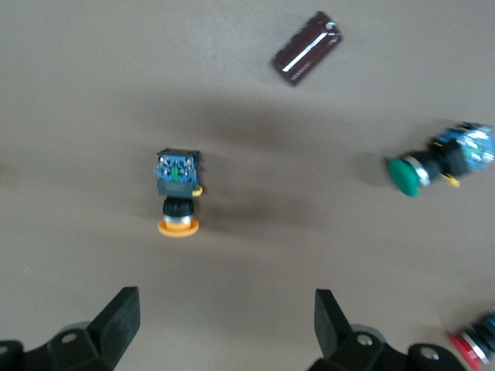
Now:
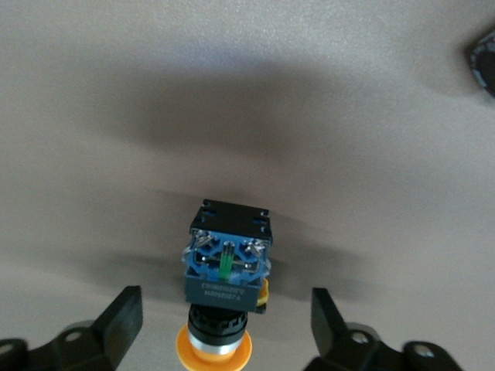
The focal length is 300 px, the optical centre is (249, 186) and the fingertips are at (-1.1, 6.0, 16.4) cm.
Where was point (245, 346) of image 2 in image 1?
[195, 223]
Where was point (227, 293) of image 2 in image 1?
[177, 188]
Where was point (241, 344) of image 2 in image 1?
[192, 221]
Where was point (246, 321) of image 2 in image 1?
[193, 207]
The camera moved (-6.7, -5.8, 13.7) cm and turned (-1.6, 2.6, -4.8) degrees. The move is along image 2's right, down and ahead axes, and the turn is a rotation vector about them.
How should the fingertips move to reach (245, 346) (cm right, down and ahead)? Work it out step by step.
Same point in image 1: (195, 223)
Lens distortion: small
Corrected for the turn = (195, 223) rotated by (1.6, -2.6, 4.8) degrees = (178, 210)
Parallax in y = 210 − 346 = -136 px
Pixels from centre = 210 − 186 = 24 px
Depth = (focal length × move down − pixels from centre × move ahead) ÷ parallax = (300 × (-5.8) − 24 × 13.7) ÷ (-136) = (-1740 − 328.8) ÷ (-136) = -2068.8 ÷ (-136) = 15.2 cm
Right of the camera = (x − centre x) × depth ÷ focal length = (245 − 249) × 15.2 ÷ 300 = -0.2 cm
Down from the camera = (y − centre y) × depth ÷ focal length = (346 − 186) × 15.2 ÷ 300 = 8.1 cm
Offset = (right, down, depth) − fingertips = (-0.2, 8.1, 15.2) − (-1.1, 6.0, 16.4) = (0.9, 2.1, -1.2) cm
Would closing now pinch that exact spot? no
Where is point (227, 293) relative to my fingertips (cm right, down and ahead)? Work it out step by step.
Same point in image 1: (177, 188)
Lens distortion: small
Corrected for the turn = (177, 188) rotated by (1.6, -2.6, 4.8) degrees = (163, 173)
Parallax in y = 173 − 293 = -120 px
Pixels from centre = 173 − 186 = -13 px
Depth = (focal length × move down − pixels from centre × move ahead) ÷ parallax = (300 × (-5.8) − (-13) × 13.7) ÷ (-120) = (-1740 − (-178.1)) ÷ (-120) = -1561.9 ÷ (-120) = 13.0 cm
Right of the camera = (x − centre x) × depth ÷ focal length = (227 − 249) × 13.0 ÷ 300 = -1.0 cm
Down from the camera = (y − centre y) × depth ÷ focal length = (293 − 186) × 13.0 ÷ 300 = 4.6 cm
Offset = (right, down, depth) − fingertips = (-1.0, 4.6, 13.0) − (-1.1, 6.0, 16.4) = (0.1, -1.4, -3.4) cm
Would closing now pinch that exact spot? maybe
